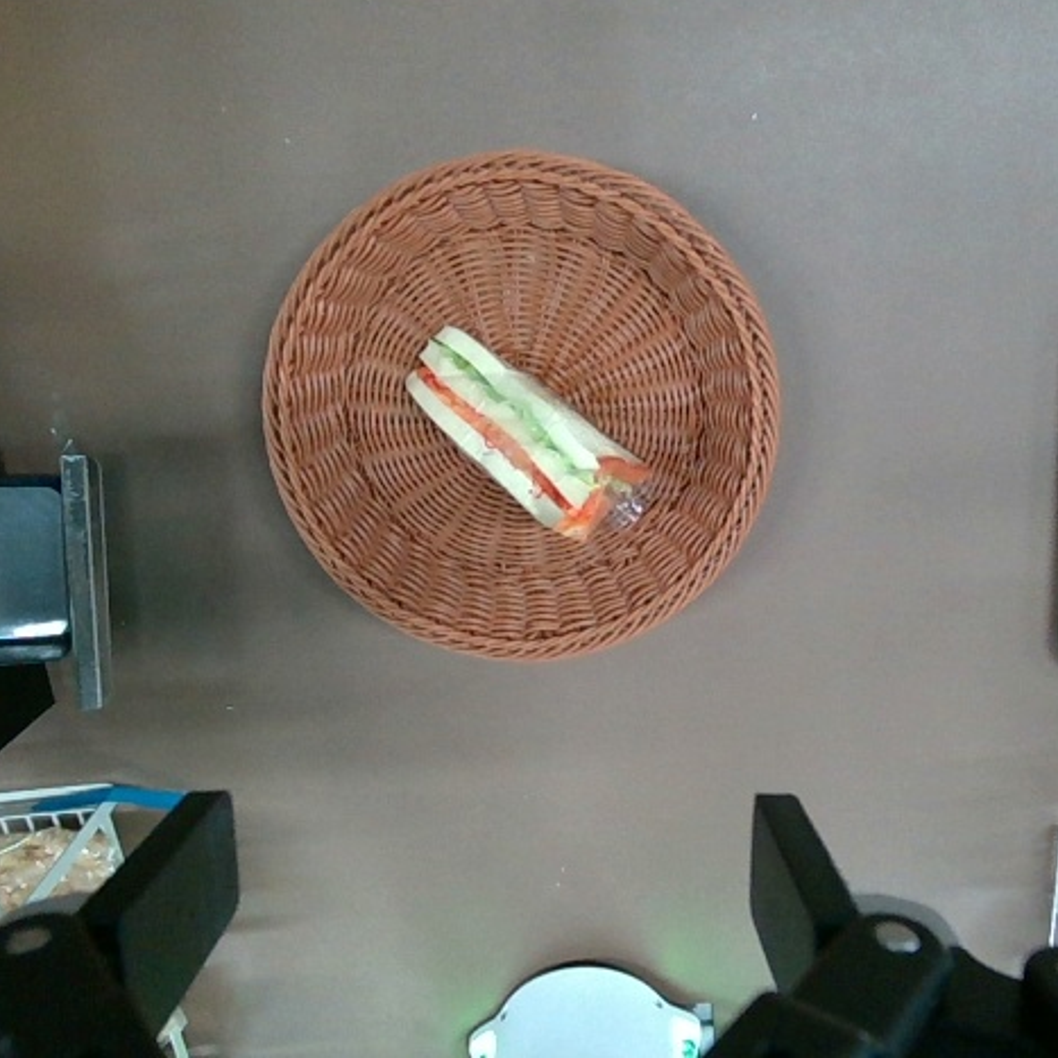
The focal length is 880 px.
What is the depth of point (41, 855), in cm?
62.3
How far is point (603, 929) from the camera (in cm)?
69.1
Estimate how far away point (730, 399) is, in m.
0.514
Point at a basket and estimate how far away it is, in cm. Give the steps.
Location: (372, 268)
Endpoints: (263, 405), (778, 405)
Size in pixels = 778 - 263 = 515 px
Physical size ≈ 29.2 cm
Depth = focal length × physical size / size in pixels = 880 × 29.2 / 515 = 49.9 cm
